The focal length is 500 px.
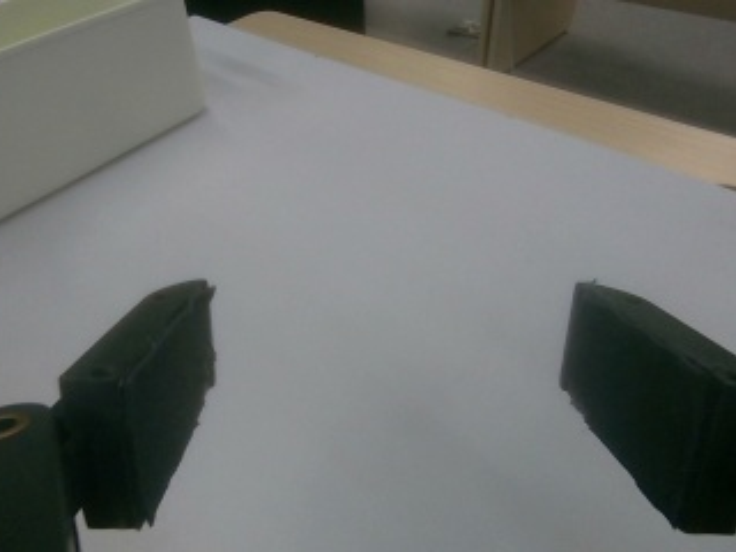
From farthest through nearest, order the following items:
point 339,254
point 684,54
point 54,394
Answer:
point 684,54 > point 339,254 > point 54,394

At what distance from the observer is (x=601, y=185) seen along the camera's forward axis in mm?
315

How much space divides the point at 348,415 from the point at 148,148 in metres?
0.267

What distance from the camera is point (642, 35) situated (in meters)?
1.940

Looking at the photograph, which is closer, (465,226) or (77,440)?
(77,440)

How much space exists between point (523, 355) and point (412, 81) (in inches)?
12.42

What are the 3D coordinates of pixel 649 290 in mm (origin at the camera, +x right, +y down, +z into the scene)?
(141, 7, 258)

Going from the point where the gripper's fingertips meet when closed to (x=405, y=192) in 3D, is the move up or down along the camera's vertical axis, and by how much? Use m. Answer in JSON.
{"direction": "up", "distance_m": 0.060}

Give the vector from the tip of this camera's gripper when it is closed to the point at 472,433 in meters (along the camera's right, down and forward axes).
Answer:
(0.040, 0.059, 0.097)

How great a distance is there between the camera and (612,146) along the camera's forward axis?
0.374m

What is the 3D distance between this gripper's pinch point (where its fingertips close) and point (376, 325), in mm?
138

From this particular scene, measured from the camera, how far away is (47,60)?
0.958 ft

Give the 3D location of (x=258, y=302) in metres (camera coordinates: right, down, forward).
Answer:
(-0.058, 0.014, 0.262)

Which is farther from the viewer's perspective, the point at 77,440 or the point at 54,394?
the point at 54,394

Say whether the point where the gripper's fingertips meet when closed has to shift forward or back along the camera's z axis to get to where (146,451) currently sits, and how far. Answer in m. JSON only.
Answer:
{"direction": "back", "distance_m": 0.047}

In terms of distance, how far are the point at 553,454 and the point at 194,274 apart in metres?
0.200

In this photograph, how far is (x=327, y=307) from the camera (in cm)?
25.8

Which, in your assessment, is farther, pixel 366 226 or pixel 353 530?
pixel 366 226

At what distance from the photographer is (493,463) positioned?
20.1 cm

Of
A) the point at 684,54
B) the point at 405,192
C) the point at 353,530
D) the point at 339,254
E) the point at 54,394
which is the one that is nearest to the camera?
the point at 353,530

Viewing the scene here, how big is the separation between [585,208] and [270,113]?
0.242 m

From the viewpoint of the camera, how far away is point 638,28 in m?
1.982

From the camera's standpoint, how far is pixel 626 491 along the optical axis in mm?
193

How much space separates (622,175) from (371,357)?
0.205 metres

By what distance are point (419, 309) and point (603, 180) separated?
0.156 m

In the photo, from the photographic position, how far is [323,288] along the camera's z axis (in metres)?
0.267

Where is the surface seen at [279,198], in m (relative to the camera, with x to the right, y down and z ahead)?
(-0.057, -0.050, 0.319)
